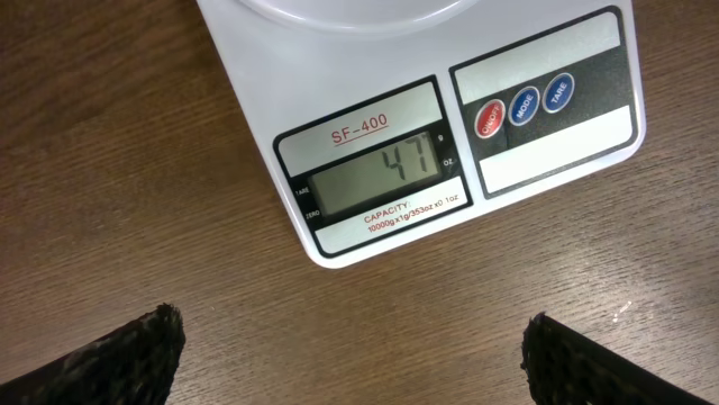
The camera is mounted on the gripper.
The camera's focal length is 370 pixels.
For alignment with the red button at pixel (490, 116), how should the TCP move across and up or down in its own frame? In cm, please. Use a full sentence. To center the red button at pixel (490, 116) on the tool axis, the gripper moves 5.3 cm to the right and 3.9 cm up.
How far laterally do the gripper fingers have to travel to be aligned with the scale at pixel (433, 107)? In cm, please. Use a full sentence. I need to move sideways to line up with the scale at pixel (433, 107), and the move is 3.0 cm to the right.
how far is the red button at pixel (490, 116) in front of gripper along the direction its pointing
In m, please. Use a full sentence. The gripper's remaining advance to be level with the red button at pixel (490, 116) is 0.077 m.
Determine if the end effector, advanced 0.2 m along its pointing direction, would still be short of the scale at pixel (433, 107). No
